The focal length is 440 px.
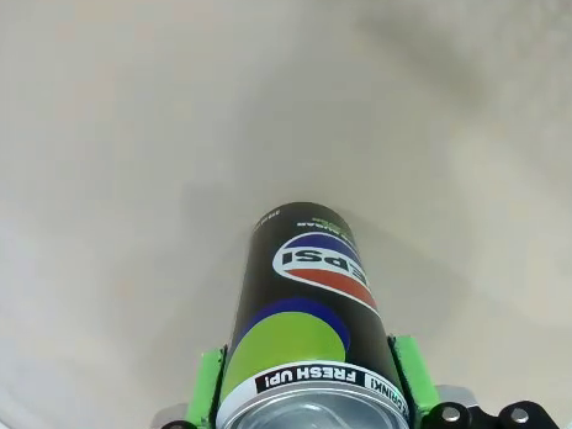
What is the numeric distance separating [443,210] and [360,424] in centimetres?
16.3

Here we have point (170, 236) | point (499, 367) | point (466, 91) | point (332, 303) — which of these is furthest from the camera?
point (499, 367)

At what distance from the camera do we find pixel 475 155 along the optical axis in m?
0.23

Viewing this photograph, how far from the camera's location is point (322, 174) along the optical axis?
0.775 ft

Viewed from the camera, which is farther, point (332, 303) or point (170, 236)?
point (170, 236)

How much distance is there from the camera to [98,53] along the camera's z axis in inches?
8.64

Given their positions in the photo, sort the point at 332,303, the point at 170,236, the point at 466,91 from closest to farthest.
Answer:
the point at 332,303
the point at 466,91
the point at 170,236

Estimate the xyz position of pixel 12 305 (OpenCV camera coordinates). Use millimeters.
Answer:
(-196, 62, 274)

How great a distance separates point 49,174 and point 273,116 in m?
0.14

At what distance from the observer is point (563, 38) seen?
20.3 cm

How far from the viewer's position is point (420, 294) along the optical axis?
256 millimetres

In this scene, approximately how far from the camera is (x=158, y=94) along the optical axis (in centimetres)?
22.6

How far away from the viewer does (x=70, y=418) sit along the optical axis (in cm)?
30.7

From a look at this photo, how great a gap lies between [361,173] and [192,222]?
0.321 feet

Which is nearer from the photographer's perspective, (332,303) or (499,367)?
(332,303)

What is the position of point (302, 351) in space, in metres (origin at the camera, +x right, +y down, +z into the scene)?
(0.004, 0.035, 0.111)

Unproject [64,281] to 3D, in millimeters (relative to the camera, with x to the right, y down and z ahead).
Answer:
(-145, 42, 265)

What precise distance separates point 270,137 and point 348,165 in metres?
0.04

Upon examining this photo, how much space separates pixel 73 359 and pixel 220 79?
0.721ft

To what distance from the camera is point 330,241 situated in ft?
0.61

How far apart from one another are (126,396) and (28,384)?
8.9 cm

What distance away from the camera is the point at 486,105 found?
0.22 metres

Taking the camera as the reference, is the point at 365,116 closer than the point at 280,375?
No
